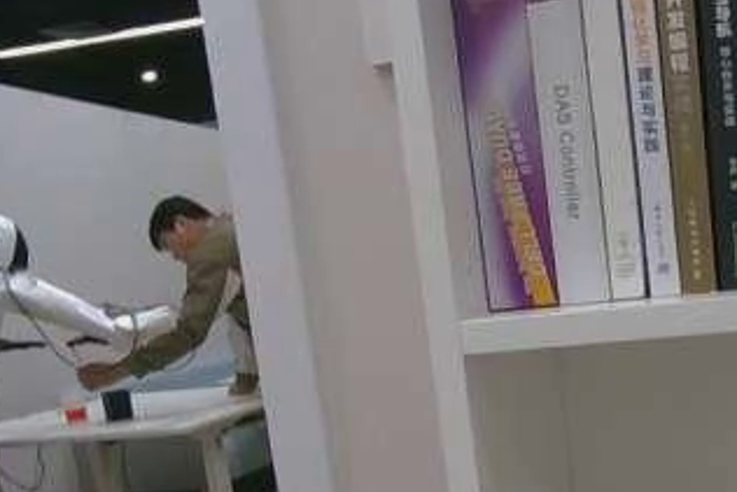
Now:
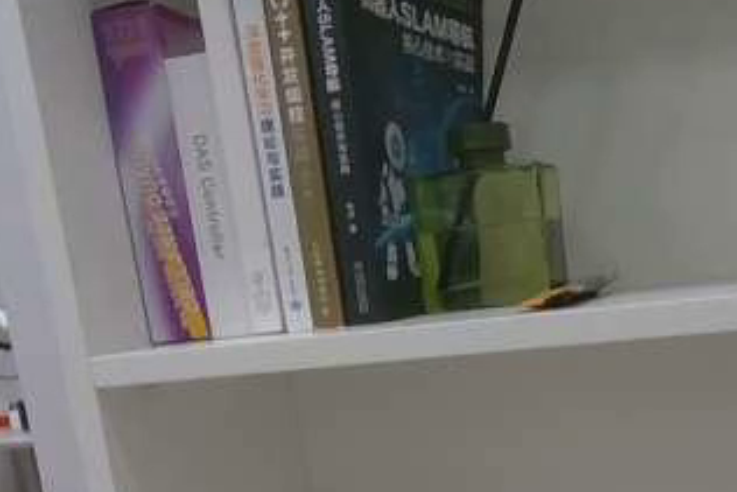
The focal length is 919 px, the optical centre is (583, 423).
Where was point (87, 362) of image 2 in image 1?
[459, 326]
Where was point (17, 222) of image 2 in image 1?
[265, 192]
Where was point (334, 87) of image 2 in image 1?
[724, 32]
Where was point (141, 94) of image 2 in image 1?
[498, 42]
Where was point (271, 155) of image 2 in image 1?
[647, 106]
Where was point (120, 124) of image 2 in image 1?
[471, 75]
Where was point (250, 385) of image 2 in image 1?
[538, 360]
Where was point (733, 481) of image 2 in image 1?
out of view
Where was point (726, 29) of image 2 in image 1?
out of view
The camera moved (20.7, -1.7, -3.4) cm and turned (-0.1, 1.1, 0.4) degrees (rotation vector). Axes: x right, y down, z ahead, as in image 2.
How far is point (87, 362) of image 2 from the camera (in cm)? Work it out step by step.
In image 1: (459, 326)
Lens distortion: small
Corrected for the turn = (459, 326) rotated by (0.1, -1.1, -0.4) degrees = (440, 325)
Parallax in x = 440 - 87 = 353 px
Pixels from centre = 440 - 583 = -143 px
Depth = (focal length * move right - pixels from centre * move ahead) / parallax = (919 * 20.7 - (-143) * (-3.4)) / 353 = (19023.3 - 486.2) / 353 = 18537.1 / 353 = 52.5 cm
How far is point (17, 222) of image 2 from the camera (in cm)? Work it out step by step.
In image 1: (265, 192)
Lens distortion: small
Corrected for the turn = (265, 192) rotated by (0.1, -1.1, -0.4) degrees = (243, 191)
Parallax in x = 243 - 17 = 226 px
Pixels from centre = 243 - 583 = -340 px
Depth = (focal length * move right - pixels from centre * move ahead) / parallax = (919 * 20.7 - (-340) * (-3.4)) / 226 = (19023.3 - 1156) / 226 = 17867.3 / 226 = 79.1 cm
